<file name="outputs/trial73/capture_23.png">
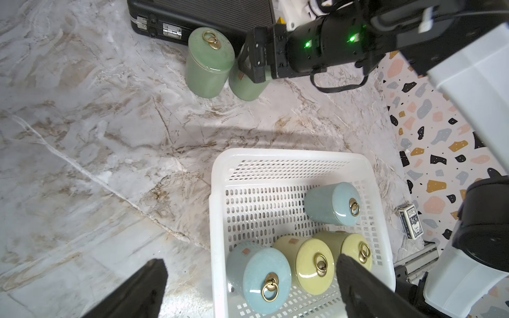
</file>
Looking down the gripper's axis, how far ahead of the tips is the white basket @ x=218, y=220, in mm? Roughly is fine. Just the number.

112

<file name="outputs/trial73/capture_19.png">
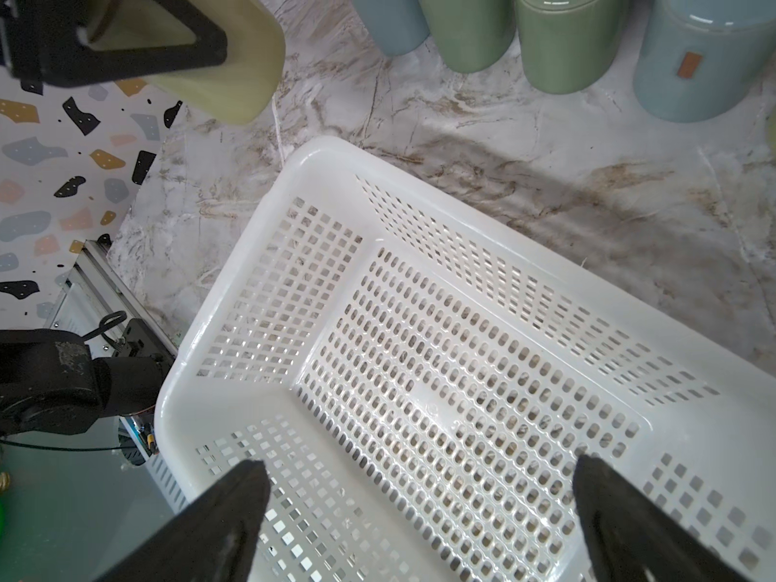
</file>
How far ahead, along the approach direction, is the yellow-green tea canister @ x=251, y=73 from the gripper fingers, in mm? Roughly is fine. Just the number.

177

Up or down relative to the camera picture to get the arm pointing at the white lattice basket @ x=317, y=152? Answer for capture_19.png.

up

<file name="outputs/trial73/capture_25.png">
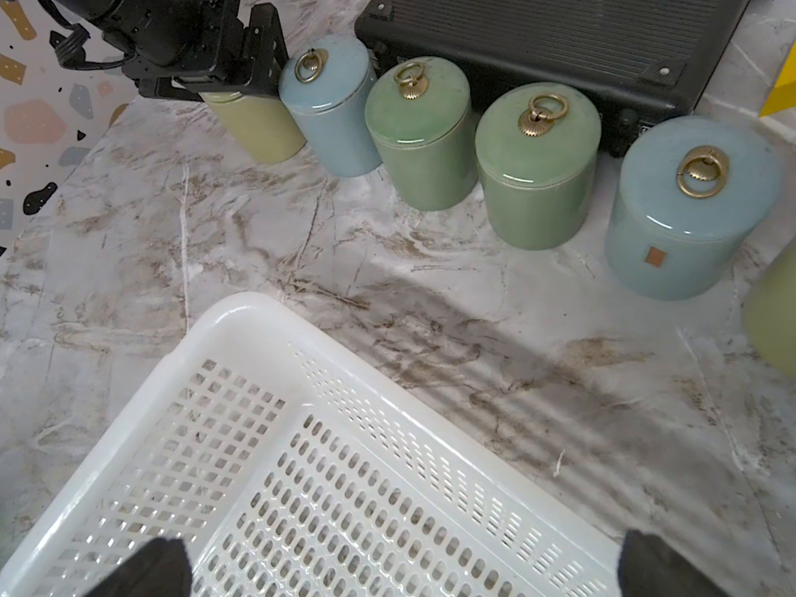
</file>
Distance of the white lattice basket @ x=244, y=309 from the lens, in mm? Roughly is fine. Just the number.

282

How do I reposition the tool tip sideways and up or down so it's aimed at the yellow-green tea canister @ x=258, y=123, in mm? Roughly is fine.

139 left, then 32 up

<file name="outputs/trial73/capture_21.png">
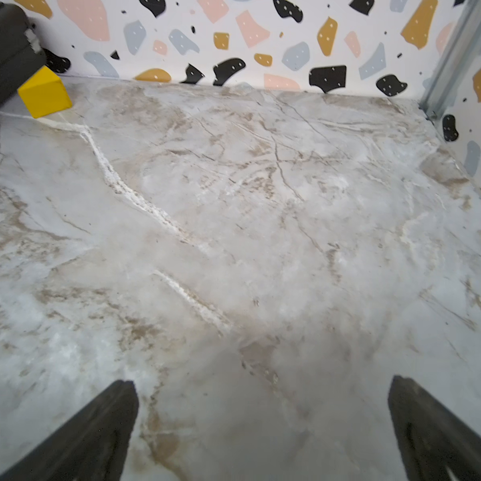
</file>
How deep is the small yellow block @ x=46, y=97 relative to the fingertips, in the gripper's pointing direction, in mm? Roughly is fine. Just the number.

258

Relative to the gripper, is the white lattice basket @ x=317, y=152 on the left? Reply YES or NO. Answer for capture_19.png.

YES

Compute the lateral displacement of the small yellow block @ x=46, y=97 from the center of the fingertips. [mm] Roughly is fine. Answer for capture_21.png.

237 left

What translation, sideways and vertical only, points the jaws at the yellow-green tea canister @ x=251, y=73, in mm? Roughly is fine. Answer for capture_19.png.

109 left, then 110 up

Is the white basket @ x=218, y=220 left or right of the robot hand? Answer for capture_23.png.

left

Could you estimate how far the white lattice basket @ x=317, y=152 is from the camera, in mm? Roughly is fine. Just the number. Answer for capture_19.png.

247

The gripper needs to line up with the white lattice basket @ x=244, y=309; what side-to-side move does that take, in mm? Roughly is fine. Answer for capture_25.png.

101 left

